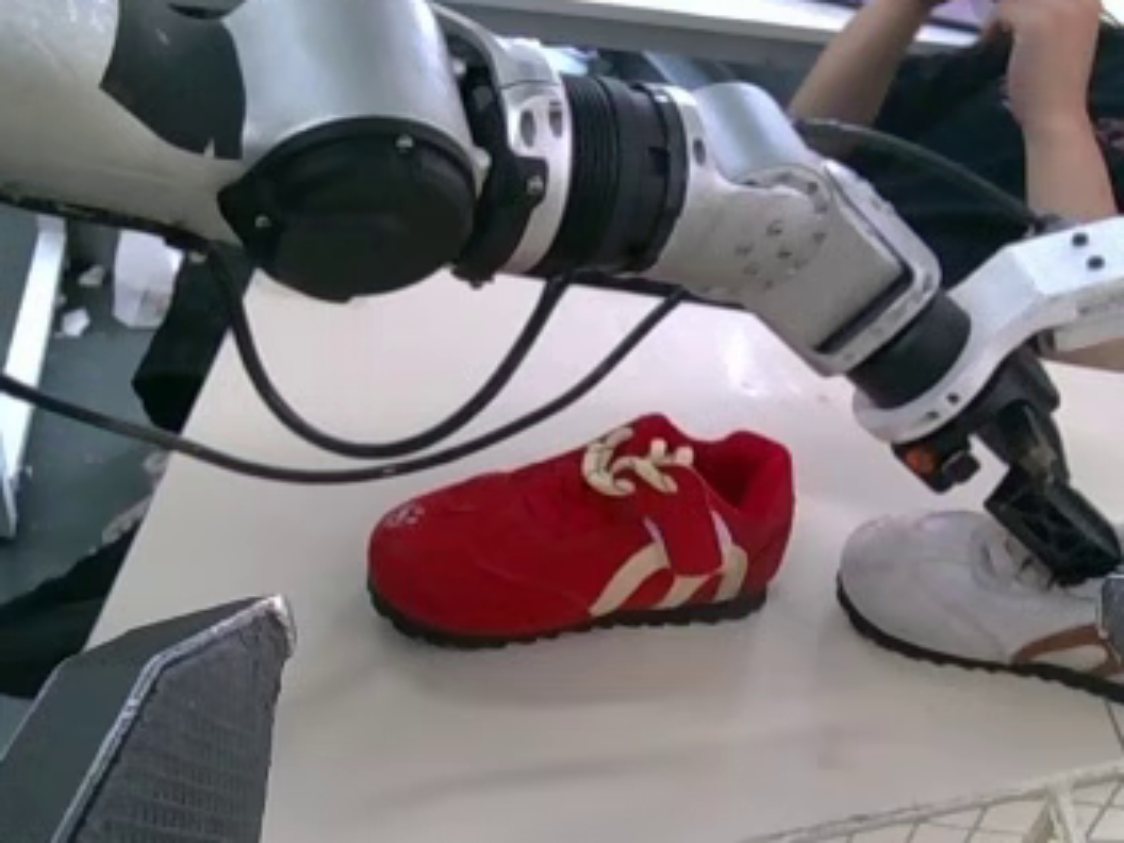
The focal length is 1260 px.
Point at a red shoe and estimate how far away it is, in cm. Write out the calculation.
Position in the image: (646, 525)
Edges: (370, 552), (789, 507)
Size in the image = sqrt((789 - 370)**2 + (552 - 507)**2) = 421 px
True size ~ 15.6 cm
Distance = focal length * true size / size in the image = 1260 * 15.6 / 421 = 46.7 cm
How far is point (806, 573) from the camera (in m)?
0.525
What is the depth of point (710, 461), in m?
0.480
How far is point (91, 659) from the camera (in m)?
0.081
